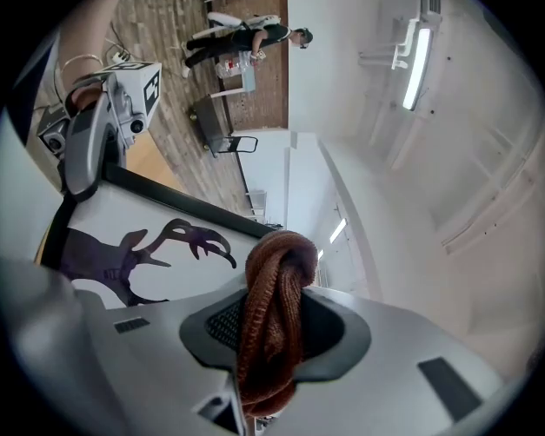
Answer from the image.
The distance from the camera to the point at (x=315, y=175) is 3.92 meters.
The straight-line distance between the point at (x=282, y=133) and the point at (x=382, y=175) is 2.43 meters.
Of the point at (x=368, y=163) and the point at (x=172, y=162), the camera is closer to the point at (x=172, y=162).
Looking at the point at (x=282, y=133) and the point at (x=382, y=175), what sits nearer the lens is the point at (x=382, y=175).
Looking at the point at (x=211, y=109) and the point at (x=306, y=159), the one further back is the point at (x=306, y=159).
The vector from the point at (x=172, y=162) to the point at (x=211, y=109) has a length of 1.16 meters.
